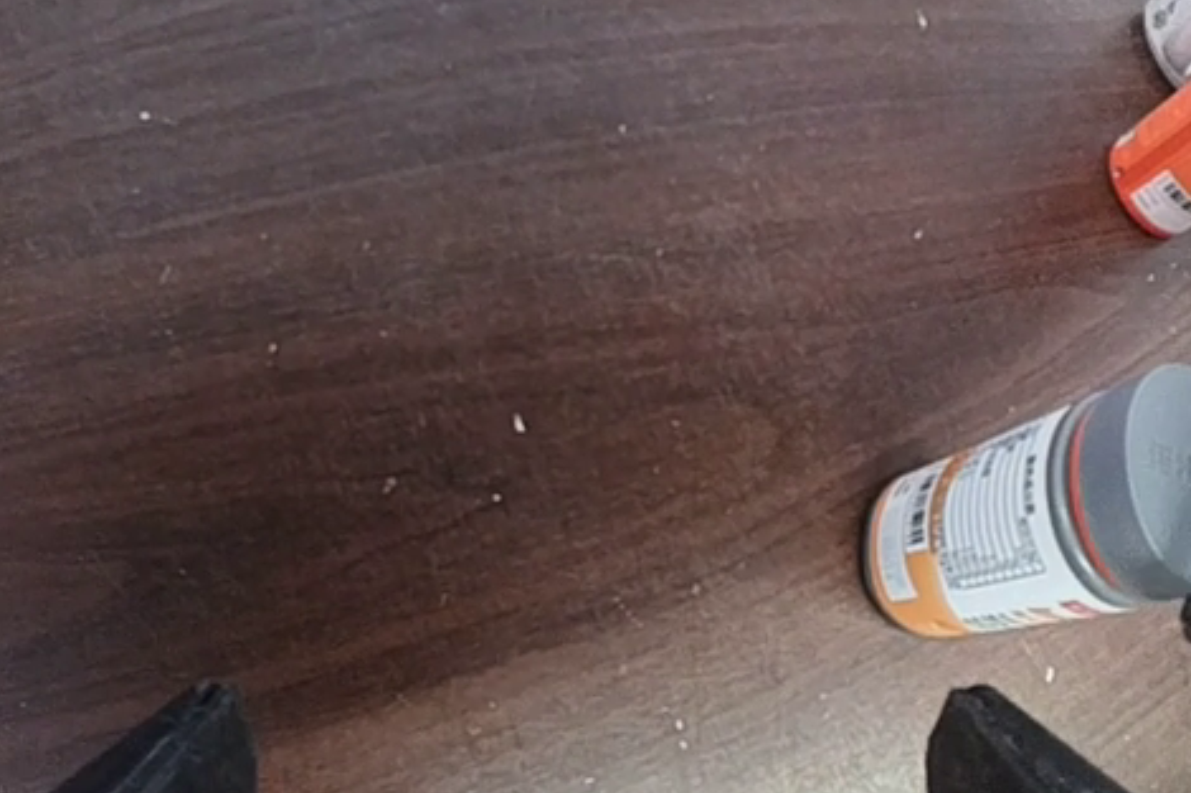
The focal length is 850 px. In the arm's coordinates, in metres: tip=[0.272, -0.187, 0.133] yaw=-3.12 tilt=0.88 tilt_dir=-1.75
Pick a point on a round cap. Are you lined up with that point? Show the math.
Round cap: pixel (1166, 520)
Spot straight below the gripper: (483, 708)
Error right in the picture ≈ 0.123 m
Error up in the picture ≈ 0.029 m
Picture right, in the arm's axes = (cos(yaw), sin(yaw)) = (cos(-3.12), sin(-3.12)) = (-1.000, -0.022)
Picture up, in the arm's axes = (-sin(yaw), cos(yaw)) = (0.022, -1.000)
Move = error right * picture right + error up * picture up = 0.123 * (-1.000, -0.022) + 0.029 * (0.022, -1.000) = (-0.122, -0.032) m
Goal = tip + move = (0.272, -0.187) + (-0.122, -0.032) = (0.150, -0.219) m
Distance to move = sqrt((-0.122)^2 + (-0.032)^2) = 0.126 m
Lined up (within 0.02 m)? 0.126 >= 0.02, so no
